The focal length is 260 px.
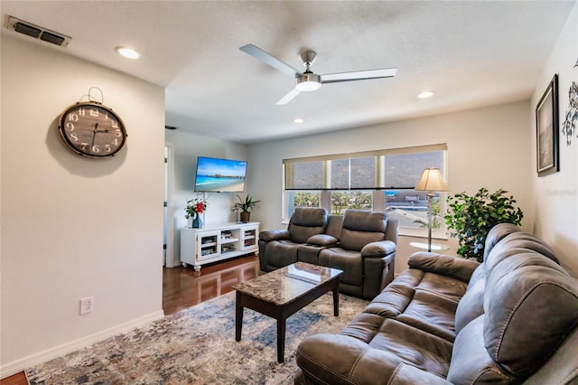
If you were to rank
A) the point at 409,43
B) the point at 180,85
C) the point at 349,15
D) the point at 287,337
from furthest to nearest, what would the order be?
1. the point at 180,85
2. the point at 287,337
3. the point at 409,43
4. the point at 349,15

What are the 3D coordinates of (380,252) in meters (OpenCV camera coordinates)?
(1.04, 0.68, 2.99)

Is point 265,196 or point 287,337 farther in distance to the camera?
point 265,196

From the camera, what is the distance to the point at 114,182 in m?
2.32

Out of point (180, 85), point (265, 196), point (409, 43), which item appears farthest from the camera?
point (265, 196)

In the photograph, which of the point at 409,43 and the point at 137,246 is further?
the point at 137,246

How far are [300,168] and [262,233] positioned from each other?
5.43 feet

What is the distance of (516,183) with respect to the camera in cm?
317

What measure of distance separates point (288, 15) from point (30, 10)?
60.6 inches

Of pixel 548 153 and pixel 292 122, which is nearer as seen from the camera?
pixel 548 153

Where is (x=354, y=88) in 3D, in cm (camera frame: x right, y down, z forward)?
(67, -107, 271)

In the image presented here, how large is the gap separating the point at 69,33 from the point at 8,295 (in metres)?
1.86

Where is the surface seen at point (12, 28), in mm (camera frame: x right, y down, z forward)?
(-1824, -1080, 1734)

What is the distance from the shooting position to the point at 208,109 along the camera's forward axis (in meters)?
3.44

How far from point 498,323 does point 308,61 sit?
1.95 metres

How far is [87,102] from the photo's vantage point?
7.05 feet

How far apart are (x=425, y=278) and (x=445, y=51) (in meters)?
1.89

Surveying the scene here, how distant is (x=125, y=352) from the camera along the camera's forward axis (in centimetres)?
207

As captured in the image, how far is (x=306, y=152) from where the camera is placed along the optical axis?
500 centimetres

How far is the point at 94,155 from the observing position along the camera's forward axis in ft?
7.16

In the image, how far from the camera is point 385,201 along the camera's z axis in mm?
4191

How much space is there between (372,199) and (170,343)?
3388mm

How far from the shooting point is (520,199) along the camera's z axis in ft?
10.3
